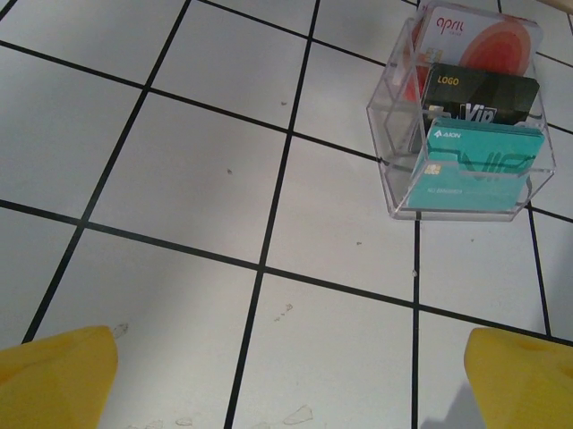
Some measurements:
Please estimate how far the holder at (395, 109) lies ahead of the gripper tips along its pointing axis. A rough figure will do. Roughly 18 centimetres
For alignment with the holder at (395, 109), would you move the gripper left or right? Right
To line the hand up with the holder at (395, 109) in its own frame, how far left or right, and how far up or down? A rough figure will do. 7 centimetres right / 3 centimetres up
